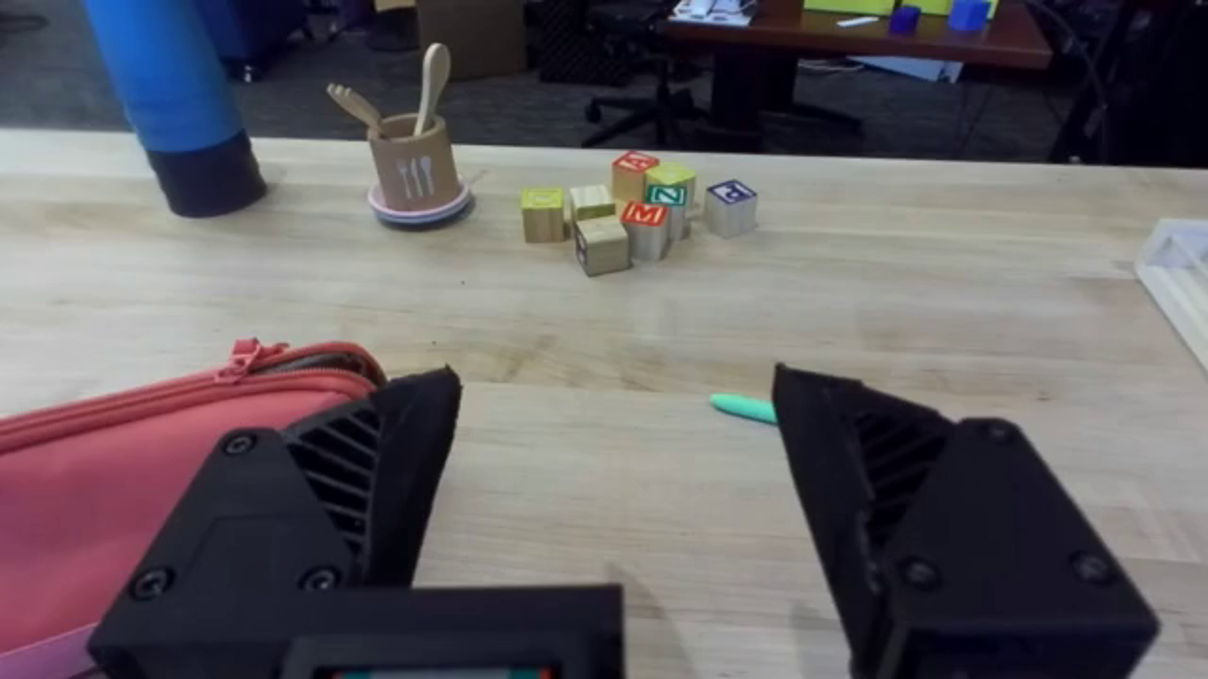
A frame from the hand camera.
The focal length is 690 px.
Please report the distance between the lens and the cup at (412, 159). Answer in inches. Roughly 19.9 in.
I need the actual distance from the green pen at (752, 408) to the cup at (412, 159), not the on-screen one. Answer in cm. 30.7 cm
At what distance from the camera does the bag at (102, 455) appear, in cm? It's roughly 26.0 cm from the lens.
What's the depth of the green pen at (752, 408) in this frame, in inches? It's 15.1 in away.
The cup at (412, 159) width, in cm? My estimate is 5.6 cm.
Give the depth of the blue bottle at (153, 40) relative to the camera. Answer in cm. It's roughly 47.5 cm from the lens.
